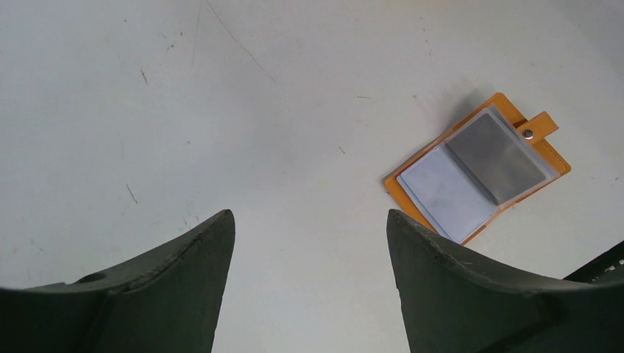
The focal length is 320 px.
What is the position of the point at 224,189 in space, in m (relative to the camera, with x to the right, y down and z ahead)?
(-0.099, 0.013, 0.351)

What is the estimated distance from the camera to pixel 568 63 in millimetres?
362

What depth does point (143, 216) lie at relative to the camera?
34.9 centimetres

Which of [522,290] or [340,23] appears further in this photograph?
[340,23]

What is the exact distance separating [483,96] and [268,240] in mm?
291

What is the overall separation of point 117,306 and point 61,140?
0.403m

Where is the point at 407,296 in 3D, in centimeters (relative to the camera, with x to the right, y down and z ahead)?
(3.5, 4.4, 11.7)

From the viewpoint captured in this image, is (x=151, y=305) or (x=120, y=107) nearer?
(x=151, y=305)

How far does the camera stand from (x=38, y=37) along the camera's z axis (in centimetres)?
38.6

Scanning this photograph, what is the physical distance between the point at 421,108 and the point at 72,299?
14.28 inches

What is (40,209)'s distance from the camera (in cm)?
35.3

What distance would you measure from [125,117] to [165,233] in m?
0.146

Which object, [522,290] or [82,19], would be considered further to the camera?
[82,19]

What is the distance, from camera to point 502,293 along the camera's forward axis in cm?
5.8

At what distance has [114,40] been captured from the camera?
0.383 m

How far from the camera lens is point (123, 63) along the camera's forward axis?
378 mm

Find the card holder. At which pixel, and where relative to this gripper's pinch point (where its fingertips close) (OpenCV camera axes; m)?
(479,176), offset (0.176, -0.019, 0.182)

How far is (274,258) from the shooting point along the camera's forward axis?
0.339m
